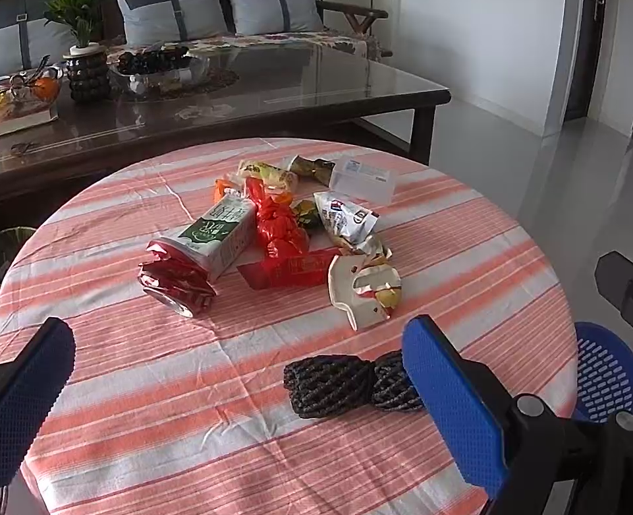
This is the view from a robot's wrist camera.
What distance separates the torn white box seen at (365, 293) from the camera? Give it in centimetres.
About 40.2 centimetres.
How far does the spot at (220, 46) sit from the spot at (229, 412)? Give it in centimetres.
About 181.8 centimetres.
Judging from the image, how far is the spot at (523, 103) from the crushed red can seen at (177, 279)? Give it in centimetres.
About 267.5 centimetres.
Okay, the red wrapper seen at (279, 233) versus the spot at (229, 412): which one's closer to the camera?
The spot at (229, 412).
